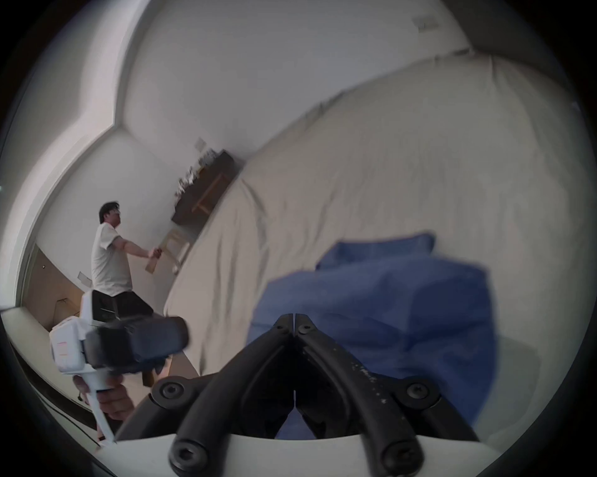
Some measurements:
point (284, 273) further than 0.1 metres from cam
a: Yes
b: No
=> a
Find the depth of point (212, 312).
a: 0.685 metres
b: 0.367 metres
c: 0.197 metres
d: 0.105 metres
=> b
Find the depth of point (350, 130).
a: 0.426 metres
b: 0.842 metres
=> a
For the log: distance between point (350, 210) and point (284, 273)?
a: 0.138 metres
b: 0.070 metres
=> a
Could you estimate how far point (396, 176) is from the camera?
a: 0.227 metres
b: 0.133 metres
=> a
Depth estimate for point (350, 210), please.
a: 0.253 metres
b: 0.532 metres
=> a
